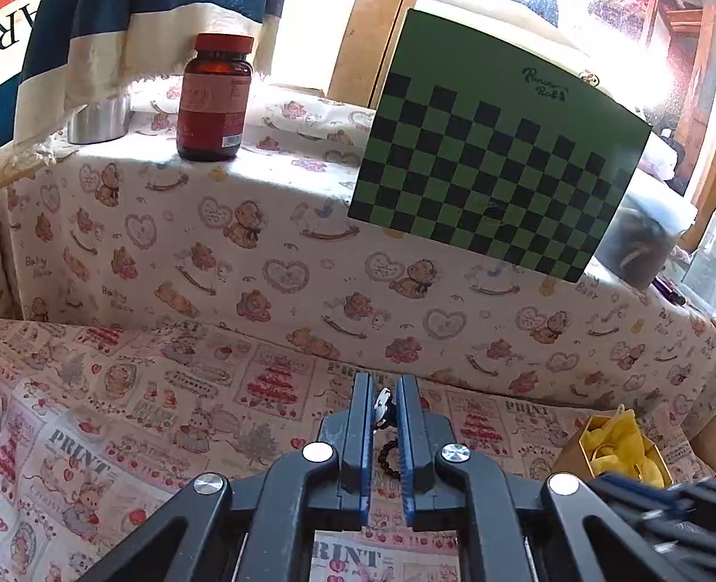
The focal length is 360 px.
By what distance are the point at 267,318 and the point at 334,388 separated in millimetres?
79

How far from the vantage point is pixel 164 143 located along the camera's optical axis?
263mm

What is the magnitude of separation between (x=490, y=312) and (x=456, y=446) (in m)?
0.21

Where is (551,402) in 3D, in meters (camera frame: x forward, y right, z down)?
(0.328, 0.207, 0.121)

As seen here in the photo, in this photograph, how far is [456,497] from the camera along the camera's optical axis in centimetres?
6.9

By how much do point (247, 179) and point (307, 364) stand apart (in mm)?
157

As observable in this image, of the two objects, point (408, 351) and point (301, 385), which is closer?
point (301, 385)

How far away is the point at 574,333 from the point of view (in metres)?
0.28

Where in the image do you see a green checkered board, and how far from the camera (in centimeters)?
(498, 179), 18.9 centimeters

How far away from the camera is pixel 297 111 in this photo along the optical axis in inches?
11.85

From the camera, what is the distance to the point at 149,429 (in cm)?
20.0

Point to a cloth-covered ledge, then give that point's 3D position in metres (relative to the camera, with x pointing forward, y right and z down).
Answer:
[290,277], at (0.265, -0.051, -0.010)

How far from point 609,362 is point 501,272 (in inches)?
7.12

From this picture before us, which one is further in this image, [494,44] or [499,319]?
[499,319]

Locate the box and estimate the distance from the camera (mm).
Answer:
[570,452], 226 mm

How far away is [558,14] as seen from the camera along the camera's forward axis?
0.48 m

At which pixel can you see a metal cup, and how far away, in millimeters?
[98,118], 237 millimeters

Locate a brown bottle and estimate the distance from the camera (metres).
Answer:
(216, 98), 0.217 metres

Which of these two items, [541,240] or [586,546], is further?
[541,240]

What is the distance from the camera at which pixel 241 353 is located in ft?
0.93

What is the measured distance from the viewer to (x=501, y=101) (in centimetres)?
16.2

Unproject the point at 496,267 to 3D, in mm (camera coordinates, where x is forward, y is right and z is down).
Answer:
(247, 102, -18)
